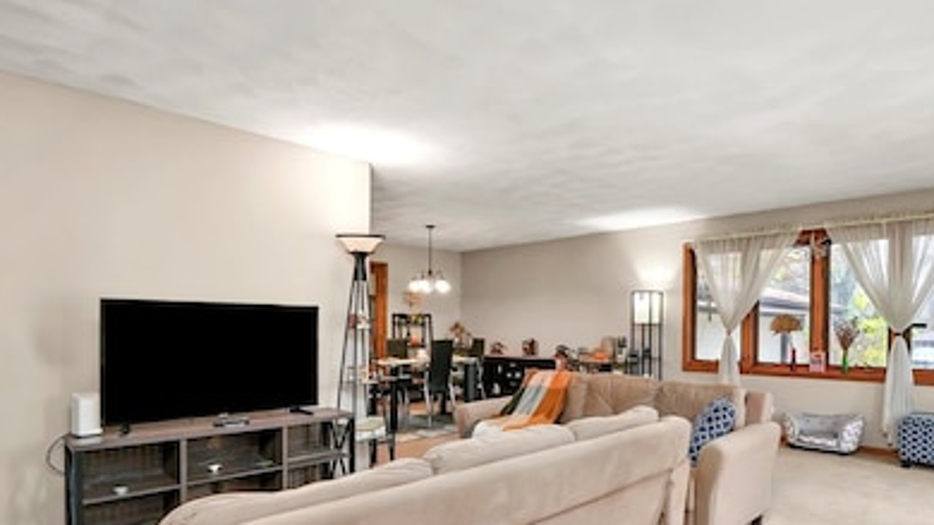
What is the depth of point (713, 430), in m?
3.398
